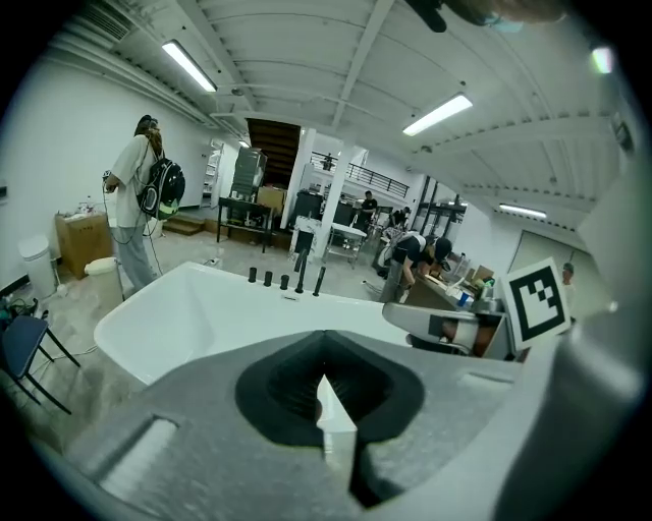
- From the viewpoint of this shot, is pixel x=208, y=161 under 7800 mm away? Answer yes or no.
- yes
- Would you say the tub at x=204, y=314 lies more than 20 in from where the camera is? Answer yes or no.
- yes
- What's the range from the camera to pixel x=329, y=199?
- around 305.0 cm
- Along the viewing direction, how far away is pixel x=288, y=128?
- around 291.1 cm
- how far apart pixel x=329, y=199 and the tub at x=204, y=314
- around 286.1 cm
